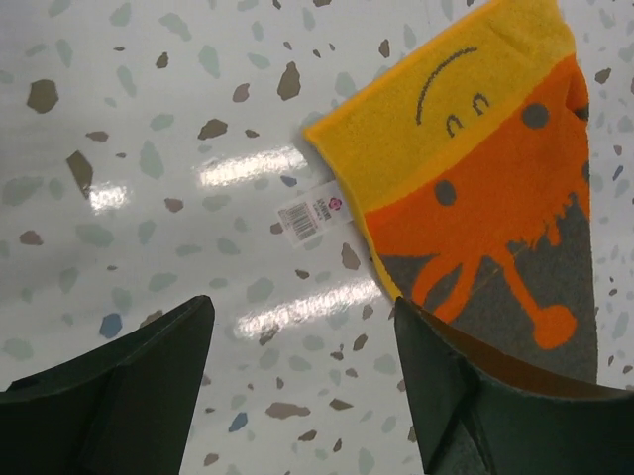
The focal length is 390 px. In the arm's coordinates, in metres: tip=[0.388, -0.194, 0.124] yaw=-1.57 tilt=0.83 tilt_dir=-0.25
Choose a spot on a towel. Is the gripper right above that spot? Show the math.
Towel: at (457, 157)
Going straight down, the gripper lands at: (264, 269)
Offset right in the picture ≈ 0.142 m
Offset up in the picture ≈ 0.081 m
Picture right, in the arm's axes = (cos(yaw), sin(yaw)) = (cos(-1.57), sin(-1.57)) = (0.001, -1.000)
Picture up, in the arm's axes = (-sin(yaw), cos(yaw)) = (1.000, 0.001)
Move = offset right × picture right + offset up × picture up = 0.142 × (0.001, -1.000) + 0.081 × (1.000, 0.001) = (0.081, -0.142) m
Goal = tip + move = (0.388, -0.194) + (0.081, -0.142) = (0.469, -0.336) m
Length of the move = √(0.081² + (-0.142)²) = 0.163 m
Lined up (within 0.02 m)? 0.163 ≥ 0.02, so no
